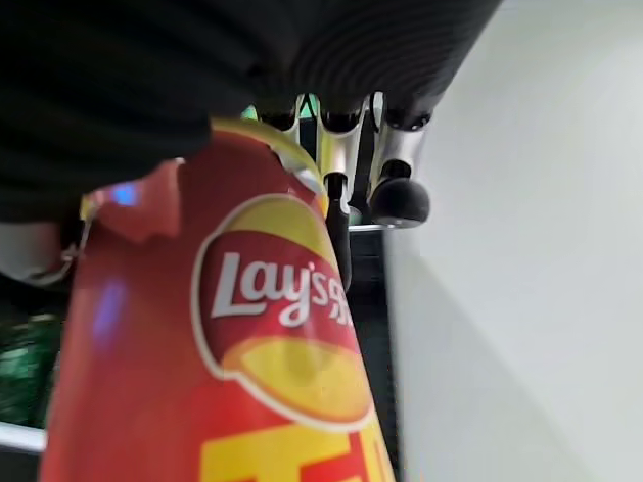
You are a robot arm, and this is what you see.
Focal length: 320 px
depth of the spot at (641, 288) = 38.5 cm.
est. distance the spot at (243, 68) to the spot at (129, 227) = 4.4 cm.
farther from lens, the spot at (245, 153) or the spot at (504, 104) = The spot at (504, 104).
